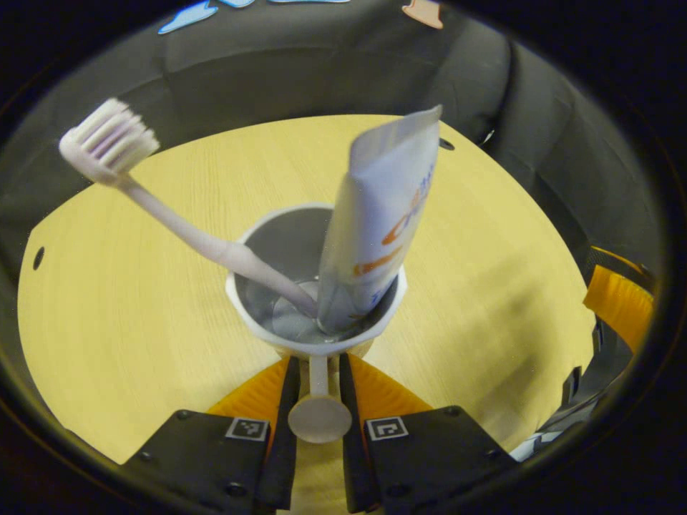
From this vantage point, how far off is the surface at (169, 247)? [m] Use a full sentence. The distance from the camera to the surface at (169, 247) is 0.192 m.
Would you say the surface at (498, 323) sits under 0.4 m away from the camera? Yep
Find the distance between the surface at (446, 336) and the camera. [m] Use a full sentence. The camera sees the surface at (446, 336) at a depth of 0.185 m.
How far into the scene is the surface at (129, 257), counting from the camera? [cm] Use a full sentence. The camera is separated from the surface at (129, 257) by 17.7 cm.
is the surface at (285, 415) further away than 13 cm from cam Nope
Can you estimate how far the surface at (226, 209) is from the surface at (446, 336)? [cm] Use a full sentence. From the surface at (446, 336) to the surface at (226, 209) it is 26.9 cm.
